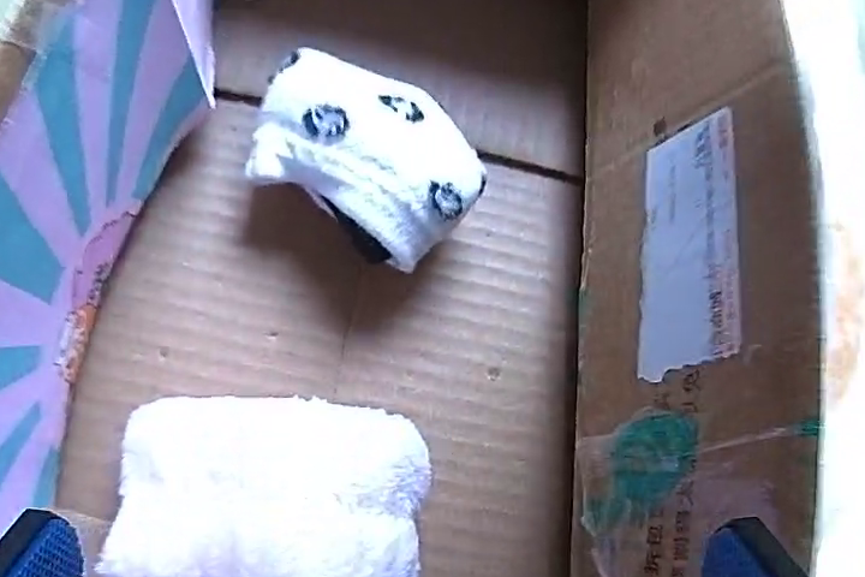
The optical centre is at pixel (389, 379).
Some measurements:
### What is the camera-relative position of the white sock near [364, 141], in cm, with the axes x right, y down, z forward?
-0.8, -4.6, 19.5

